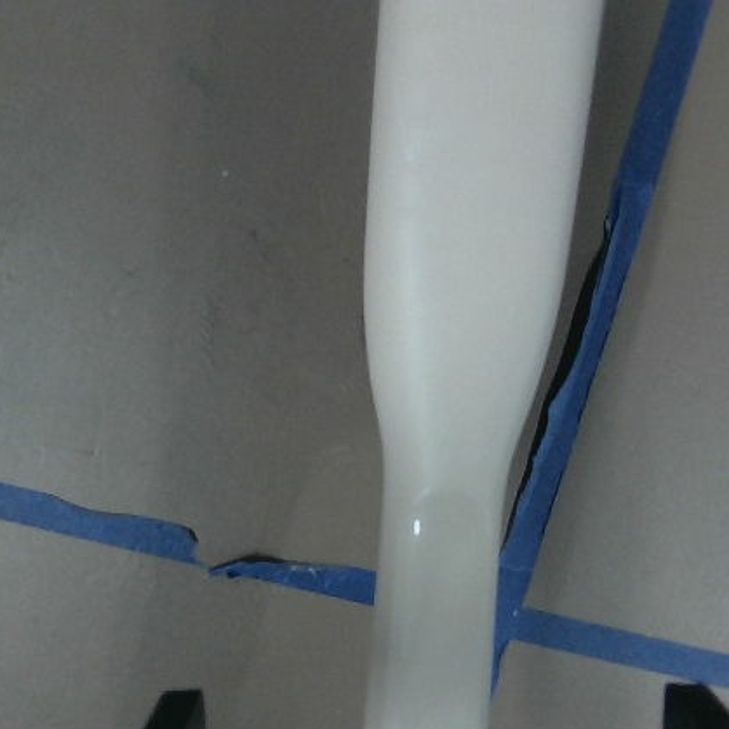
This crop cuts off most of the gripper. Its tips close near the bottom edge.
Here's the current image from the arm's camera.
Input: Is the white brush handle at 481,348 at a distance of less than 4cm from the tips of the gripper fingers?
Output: no
